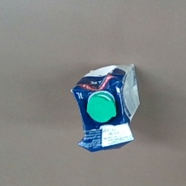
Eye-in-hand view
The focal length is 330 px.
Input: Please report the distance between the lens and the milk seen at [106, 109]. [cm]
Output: 36.9 cm
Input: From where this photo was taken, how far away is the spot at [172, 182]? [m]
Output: 0.574 m
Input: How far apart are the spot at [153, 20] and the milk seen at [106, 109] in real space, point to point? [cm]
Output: 22.7 cm
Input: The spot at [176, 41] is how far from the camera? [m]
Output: 0.529 m
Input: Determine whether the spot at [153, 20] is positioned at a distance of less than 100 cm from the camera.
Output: yes
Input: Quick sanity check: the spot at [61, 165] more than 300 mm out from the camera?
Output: yes
